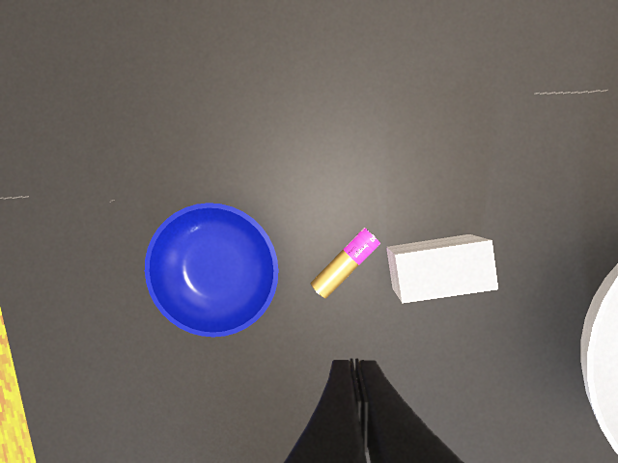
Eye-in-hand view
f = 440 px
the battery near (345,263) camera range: 10.6 in.
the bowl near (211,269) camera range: 11.2 in.
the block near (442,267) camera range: 9.5 in.
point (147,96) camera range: 11.1 in.
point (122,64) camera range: 11.1 in.
